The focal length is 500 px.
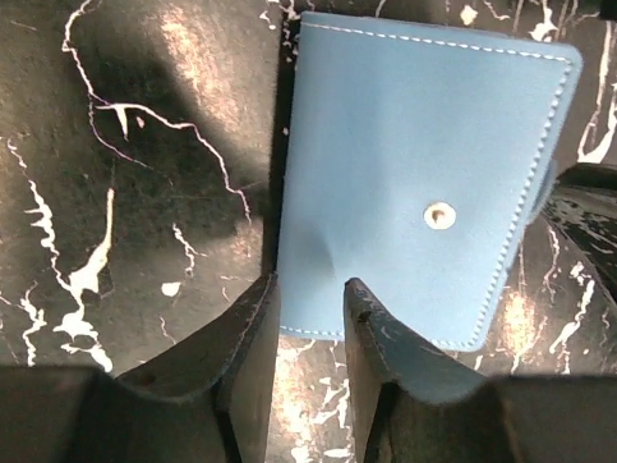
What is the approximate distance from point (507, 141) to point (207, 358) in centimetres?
10.1

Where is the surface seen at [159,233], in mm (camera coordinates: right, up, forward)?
(-47, -1, 156)

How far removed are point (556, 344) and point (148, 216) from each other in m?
0.233

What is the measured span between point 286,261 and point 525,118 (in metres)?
0.083

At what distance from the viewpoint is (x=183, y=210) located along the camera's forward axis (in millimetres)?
157

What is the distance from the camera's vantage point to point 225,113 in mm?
149

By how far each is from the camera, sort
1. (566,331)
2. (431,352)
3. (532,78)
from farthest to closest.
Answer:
(566,331) > (532,78) > (431,352)

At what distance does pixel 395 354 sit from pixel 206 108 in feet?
0.308

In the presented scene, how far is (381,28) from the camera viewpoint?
127 mm

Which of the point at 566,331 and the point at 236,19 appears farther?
the point at 566,331

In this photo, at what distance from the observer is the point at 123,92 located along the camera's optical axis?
136 millimetres

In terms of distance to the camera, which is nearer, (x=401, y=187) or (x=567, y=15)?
(x=401, y=187)

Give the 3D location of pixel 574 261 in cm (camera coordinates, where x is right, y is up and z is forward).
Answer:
(13.5, -1.5, 24.9)

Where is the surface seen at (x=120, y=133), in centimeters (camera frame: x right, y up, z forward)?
(-5.3, 2.7, 14.0)

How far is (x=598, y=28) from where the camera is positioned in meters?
0.193

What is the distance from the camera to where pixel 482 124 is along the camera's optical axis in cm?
13.5

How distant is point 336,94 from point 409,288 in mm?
67

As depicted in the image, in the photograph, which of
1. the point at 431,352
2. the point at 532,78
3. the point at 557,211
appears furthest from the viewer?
the point at 557,211

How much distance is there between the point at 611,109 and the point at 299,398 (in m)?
0.185

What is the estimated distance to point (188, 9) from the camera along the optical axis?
0.133 m

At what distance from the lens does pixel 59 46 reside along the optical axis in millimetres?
125

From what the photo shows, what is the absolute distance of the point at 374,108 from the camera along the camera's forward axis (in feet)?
0.444
